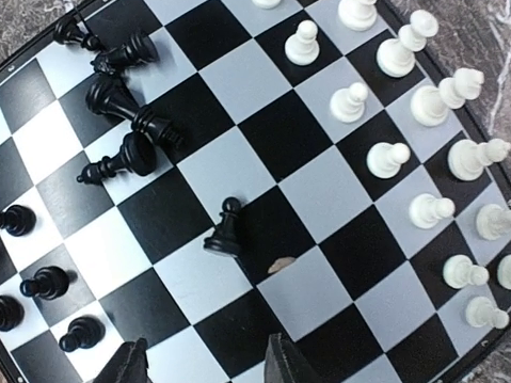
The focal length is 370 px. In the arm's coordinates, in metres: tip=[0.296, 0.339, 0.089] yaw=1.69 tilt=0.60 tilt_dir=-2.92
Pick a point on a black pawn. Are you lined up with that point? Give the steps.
Black pawn: at (222, 243)
Spot straight below the gripper: (215, 313)
Offset right in the image ≈ 0.004 m
Offset up in the image ≈ 0.031 m
Image right, in the arm's axes = (cos(yaw), sin(yaw)) = (cos(1.69), sin(1.69)) = (-0.119, 0.993)
Image up, in the arm's axes = (-sin(yaw), cos(yaw)) = (-0.993, -0.119)
Move = offset right × image right + offset up × image up = 0.004 × (-0.119, 0.993) + 0.031 × (-0.993, -0.119) = (-0.031, 0.000) m
Target = tip + move = (0.296, 0.339) + (-0.031, 0.000) = (0.265, 0.339) m
Length of the move = √((-0.031)² + 0.000²) = 0.031 m
Lined up (within 0.02 m)? 0.031 ≥ 0.02, so no
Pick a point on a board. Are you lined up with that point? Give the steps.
Board: at (365, 304)
Spot straight below the gripper: (215, 313)
Offset right in the image ≈ 0.067 m
Offset up in the image ≈ 0.001 m
Image right, in the arm's axes = (cos(yaw), sin(yaw)) = (cos(1.69), sin(1.69)) = (-0.119, 0.993)
Image up, in the arm's axes = (-sin(yaw), cos(yaw)) = (-0.993, -0.119)
Move = offset right × image right + offset up × image up = 0.067 × (-0.119, 0.993) + 0.001 × (-0.993, -0.119) = (-0.009, 0.066) m
Target = tip + move = (0.296, 0.339) + (-0.009, 0.066) = (0.287, 0.405) m
Length of the move = √((-0.009)² + 0.066²) = 0.067 m
Lined up (within 0.02 m)? 0.067 ≥ 0.02, so no
